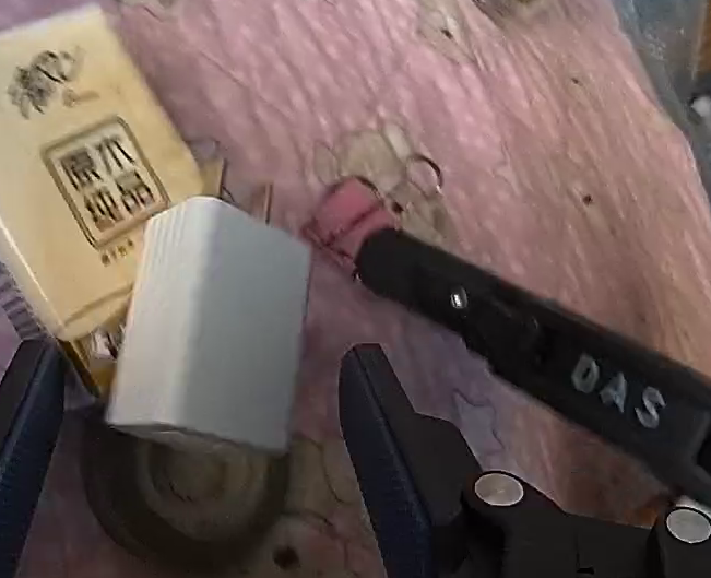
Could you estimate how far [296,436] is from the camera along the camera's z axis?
0.17 meters

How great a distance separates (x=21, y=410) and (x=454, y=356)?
0.522 ft

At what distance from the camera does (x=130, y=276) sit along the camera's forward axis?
0.13 m

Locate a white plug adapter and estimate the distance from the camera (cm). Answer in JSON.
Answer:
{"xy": [213, 327], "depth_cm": 11.9}

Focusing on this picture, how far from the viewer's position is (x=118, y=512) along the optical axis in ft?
0.42

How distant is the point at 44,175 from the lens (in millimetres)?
119

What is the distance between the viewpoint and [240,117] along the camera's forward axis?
197 millimetres

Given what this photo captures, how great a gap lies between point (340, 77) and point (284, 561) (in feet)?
0.56

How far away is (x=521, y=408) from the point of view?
0.804ft

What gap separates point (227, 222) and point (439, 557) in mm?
74

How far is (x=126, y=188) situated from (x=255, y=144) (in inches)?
2.81

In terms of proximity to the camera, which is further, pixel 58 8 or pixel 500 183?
pixel 500 183

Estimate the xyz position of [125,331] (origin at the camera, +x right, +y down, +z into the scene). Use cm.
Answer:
(-4.3, 0.9, 12.1)

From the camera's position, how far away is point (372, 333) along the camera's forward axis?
7.99 inches

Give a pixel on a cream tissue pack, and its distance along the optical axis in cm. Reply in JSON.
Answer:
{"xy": [56, 164], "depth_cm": 12.1}

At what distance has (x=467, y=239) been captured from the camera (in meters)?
0.26

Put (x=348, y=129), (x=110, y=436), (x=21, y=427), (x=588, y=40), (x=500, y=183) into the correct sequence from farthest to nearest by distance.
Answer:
(x=588, y=40) → (x=500, y=183) → (x=348, y=129) → (x=110, y=436) → (x=21, y=427)

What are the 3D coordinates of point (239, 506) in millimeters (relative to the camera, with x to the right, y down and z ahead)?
(-25, 51, 150)

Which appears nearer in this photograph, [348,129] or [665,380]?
[665,380]
